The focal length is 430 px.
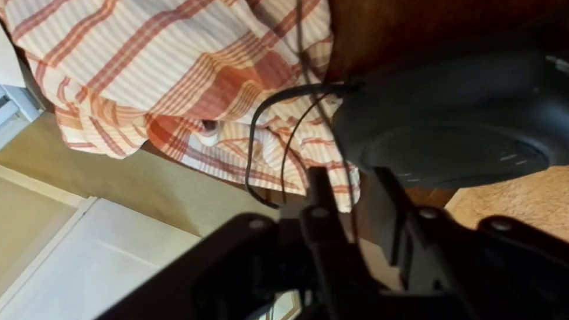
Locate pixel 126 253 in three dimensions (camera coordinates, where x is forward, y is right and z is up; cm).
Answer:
(271.7, -100.7, -59.7)

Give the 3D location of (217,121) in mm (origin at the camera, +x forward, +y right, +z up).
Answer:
(328, -52, 30)

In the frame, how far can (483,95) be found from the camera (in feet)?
0.64

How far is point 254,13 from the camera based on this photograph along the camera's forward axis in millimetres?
276

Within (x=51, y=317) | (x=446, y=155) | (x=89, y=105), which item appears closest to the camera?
(x=446, y=155)

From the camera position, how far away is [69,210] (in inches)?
119.26

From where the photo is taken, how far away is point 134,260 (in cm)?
267.9

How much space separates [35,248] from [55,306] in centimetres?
52.3

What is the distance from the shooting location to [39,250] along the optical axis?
110.08 inches

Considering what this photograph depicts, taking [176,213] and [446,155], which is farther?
[176,213]

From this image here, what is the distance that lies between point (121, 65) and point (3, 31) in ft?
0.77

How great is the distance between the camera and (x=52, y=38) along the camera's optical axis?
0.26 meters

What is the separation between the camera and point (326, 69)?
0.978 feet

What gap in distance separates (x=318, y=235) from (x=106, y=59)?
0.20 meters

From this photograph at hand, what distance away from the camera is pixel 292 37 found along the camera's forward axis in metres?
0.28

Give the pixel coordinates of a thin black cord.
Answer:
[300,9]

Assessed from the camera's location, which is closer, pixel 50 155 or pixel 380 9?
pixel 380 9

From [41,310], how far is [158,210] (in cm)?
86.3
